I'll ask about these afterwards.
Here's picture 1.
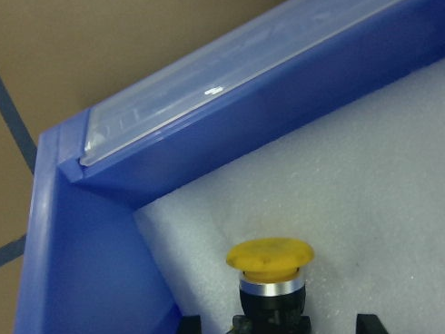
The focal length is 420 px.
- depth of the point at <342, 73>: 181 mm
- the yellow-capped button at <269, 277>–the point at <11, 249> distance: 157 mm
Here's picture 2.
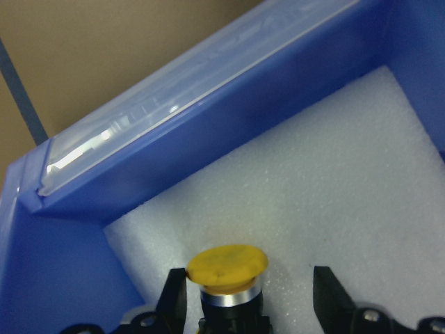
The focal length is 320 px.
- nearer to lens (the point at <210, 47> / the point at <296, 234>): the point at <210, 47>
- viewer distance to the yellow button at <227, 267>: 154 mm
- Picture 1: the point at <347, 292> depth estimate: 198 mm
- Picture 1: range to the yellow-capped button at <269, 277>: 183 mm
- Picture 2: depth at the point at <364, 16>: 135 mm
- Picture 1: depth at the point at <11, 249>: 248 mm
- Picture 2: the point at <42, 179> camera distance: 144 mm
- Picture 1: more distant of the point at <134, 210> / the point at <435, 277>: the point at <134, 210>
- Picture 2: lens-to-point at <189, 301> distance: 178 mm
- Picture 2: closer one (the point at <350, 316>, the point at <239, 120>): the point at <350, 316>
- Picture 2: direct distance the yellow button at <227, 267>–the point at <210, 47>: 103 mm
